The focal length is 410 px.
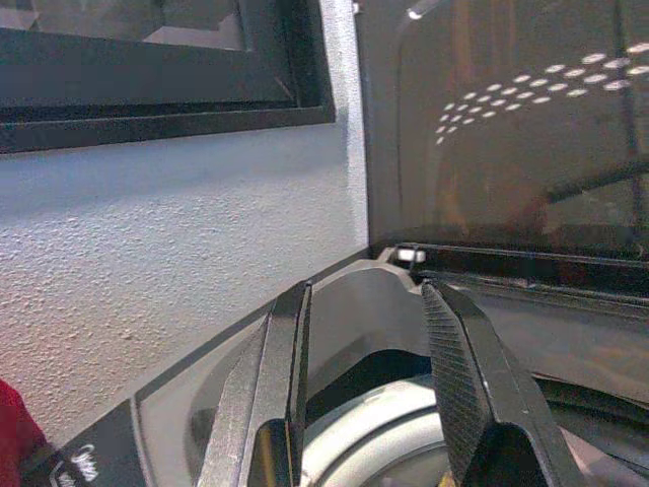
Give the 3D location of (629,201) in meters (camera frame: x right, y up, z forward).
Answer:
(0.221, 0.027, 0.298)

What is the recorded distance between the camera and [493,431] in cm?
6.8

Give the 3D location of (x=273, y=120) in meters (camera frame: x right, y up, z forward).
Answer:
(-0.068, 0.155, 0.539)

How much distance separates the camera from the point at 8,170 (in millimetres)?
344

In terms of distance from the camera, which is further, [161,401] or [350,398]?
[350,398]

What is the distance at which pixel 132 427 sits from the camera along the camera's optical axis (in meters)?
0.24

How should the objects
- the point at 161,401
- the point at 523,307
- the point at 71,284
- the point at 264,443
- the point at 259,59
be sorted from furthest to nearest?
the point at 259,59
the point at 71,284
the point at 523,307
the point at 161,401
the point at 264,443

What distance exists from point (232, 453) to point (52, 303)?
39.1 centimetres

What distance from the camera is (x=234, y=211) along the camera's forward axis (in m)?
0.51

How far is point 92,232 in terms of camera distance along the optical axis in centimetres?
39.6

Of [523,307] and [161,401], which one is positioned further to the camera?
[523,307]

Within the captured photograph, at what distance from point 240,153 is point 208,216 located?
9.0 cm

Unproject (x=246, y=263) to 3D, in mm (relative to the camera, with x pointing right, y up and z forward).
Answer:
(-100, -32, 530)

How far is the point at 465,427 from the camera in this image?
7.6 cm

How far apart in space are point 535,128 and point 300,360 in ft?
1.05

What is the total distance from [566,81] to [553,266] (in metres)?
0.14

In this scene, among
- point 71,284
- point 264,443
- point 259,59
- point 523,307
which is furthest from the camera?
point 259,59

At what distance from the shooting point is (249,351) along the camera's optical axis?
80 mm

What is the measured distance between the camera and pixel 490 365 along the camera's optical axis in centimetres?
7.5

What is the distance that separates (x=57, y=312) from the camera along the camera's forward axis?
0.38 metres

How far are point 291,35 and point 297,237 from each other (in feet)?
0.96

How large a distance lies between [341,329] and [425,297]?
292 millimetres

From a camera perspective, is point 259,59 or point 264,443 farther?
point 259,59
